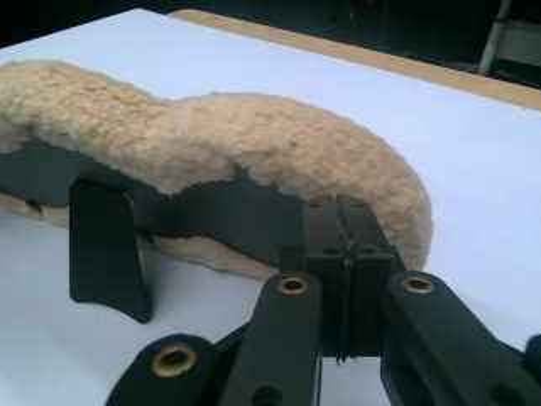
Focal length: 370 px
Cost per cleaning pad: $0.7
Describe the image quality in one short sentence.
The image is slightly soft and grainy, but the main objects are clear.

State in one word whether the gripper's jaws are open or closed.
Closed

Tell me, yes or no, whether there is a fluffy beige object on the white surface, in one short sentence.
Yes, a fluffy beige object is resting on the white surface.

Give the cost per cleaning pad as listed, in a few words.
$0.7 per pad

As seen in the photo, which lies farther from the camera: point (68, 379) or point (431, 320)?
That's point (68, 379).

